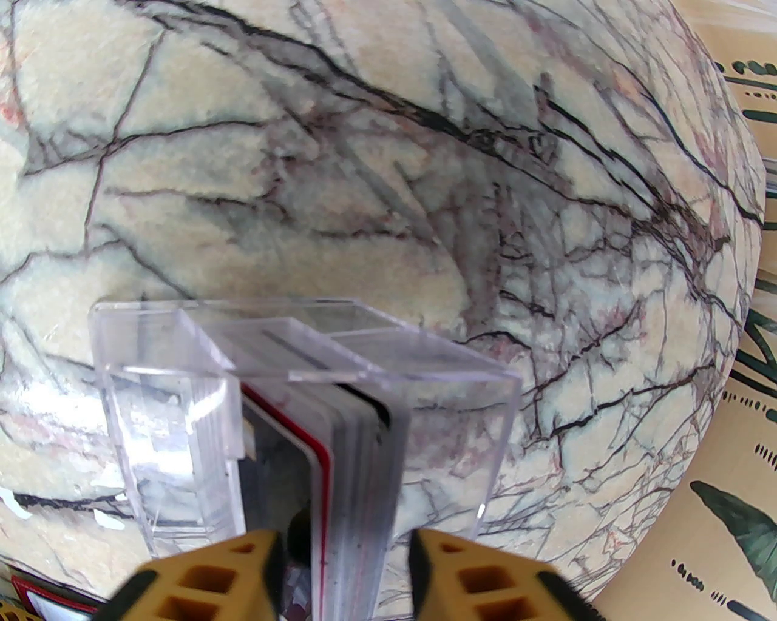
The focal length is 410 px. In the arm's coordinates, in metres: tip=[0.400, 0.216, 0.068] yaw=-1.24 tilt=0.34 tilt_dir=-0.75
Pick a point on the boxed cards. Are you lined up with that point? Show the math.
Boxed cards: pixel (359, 436)
Spot straight below the gripper: (360, 515)
Gap right in the picture ≈ -0.001 m
Gap up in the picture ≈ 0.028 m
Picture right, in the arm's axes = (cos(yaw), sin(yaw)) = (cos(-1.24), sin(-1.24)) = (0.325, -0.946)
Picture up, in the arm's axes = (-sin(yaw), cos(yaw)) = (0.946, 0.325)
Move = gap right × picture right + gap up × picture up = -0.001 × (0.325, -0.946) + 0.028 × (0.946, 0.325) = (0.026, 0.010) m
Target = tip + move = (0.400, 0.216) + (0.026, 0.010) = (0.426, 0.226) m
Distance to move = √(0.026² + 0.010²) = 0.028 m
Lined up (within 0.02 m)? 0.028 ≥ 0.02, so no
